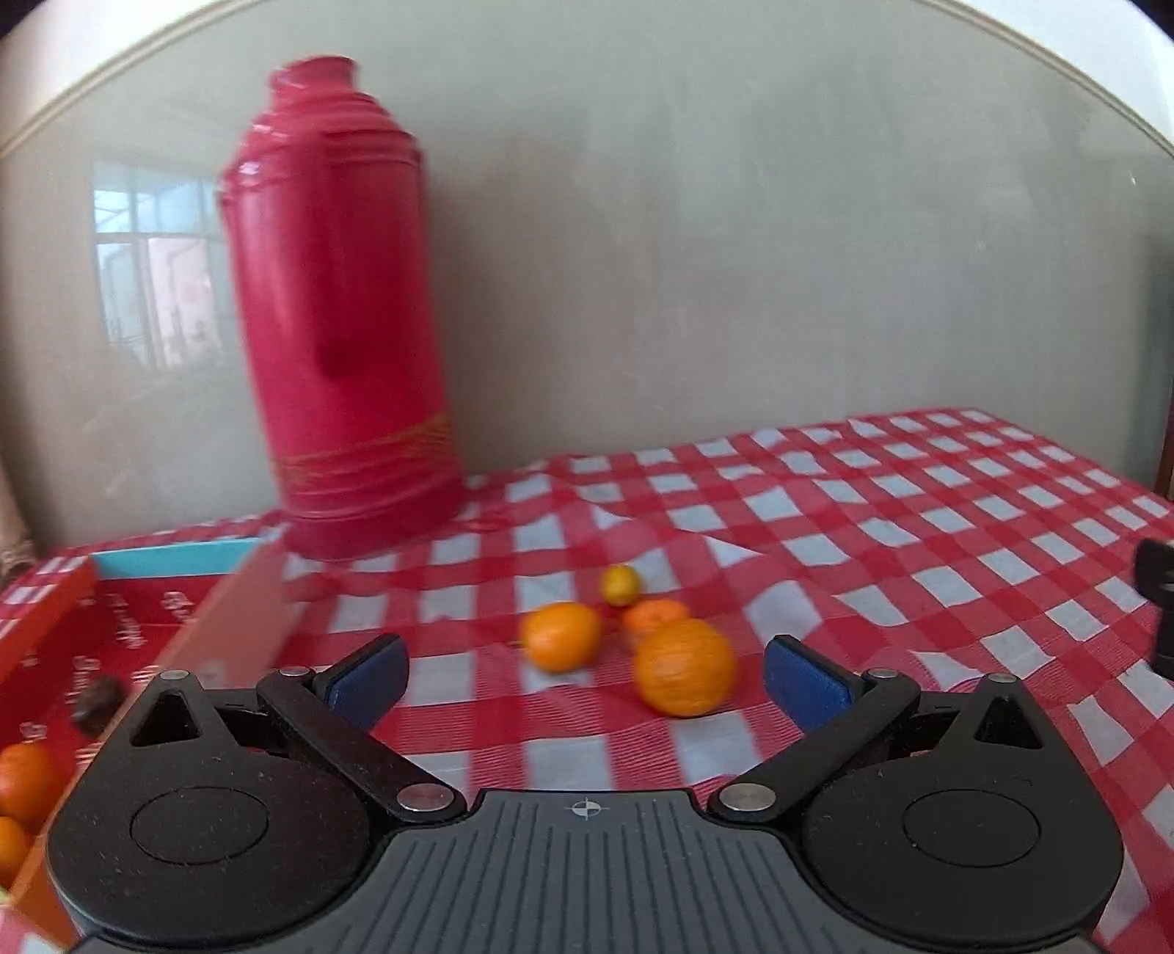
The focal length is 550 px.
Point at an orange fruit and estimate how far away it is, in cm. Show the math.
Position in the image: (682, 667)
Opposite edges: (638, 691), (731, 648)
Span in the image = sqrt((731 - 638)^2 + (691 - 648)^2) = 102 px
Physical span ≈ 4.0 cm
Distance from the camera = focal length * physical span / span in the image = 550 * 4.0 / 102 = 21.6 cm
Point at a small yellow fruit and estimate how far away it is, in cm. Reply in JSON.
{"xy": [621, 588], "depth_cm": 27.8}
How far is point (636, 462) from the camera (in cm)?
47.1
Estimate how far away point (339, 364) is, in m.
0.309
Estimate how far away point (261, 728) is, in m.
0.079
